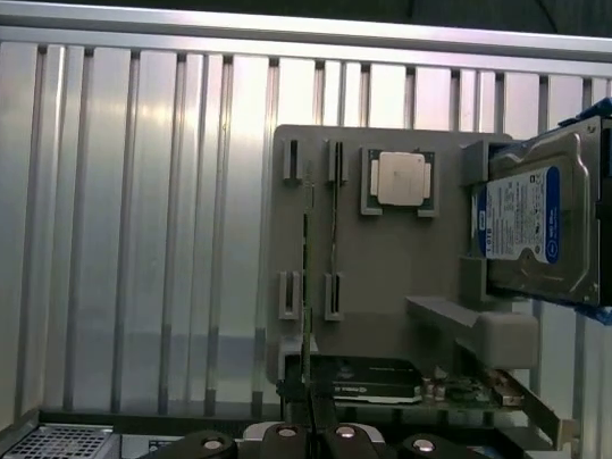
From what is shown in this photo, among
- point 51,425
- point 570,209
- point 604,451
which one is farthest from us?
point 604,451

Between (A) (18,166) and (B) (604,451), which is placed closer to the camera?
(A) (18,166)

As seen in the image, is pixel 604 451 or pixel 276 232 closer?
pixel 276 232

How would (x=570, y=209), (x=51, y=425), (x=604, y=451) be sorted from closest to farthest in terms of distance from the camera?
(x=570, y=209) < (x=51, y=425) < (x=604, y=451)

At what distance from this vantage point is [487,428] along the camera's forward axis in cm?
37.8

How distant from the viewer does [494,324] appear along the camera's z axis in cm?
24.5

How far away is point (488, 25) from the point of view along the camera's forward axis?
1.290 metres

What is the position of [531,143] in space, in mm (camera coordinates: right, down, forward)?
(148, -56, 299)

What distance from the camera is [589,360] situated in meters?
0.401

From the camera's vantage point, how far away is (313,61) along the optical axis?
0.389 m

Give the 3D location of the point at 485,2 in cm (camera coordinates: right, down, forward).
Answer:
(51.3, -64.9, 129.4)

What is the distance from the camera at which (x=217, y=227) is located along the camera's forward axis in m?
0.376

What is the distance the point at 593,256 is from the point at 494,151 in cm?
13.3

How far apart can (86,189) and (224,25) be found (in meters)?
0.183

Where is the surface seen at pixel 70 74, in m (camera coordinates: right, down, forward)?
(-0.201, -0.133, 0.369)

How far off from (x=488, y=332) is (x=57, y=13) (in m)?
0.413

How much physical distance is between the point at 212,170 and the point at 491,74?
0.259 m

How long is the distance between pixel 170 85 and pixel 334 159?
15.5cm

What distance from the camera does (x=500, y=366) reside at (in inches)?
9.60

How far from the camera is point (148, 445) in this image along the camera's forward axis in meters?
0.351

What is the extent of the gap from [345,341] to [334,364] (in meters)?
0.041

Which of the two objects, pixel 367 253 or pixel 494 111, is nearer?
pixel 367 253

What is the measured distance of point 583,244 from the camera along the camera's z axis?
24.9 centimetres
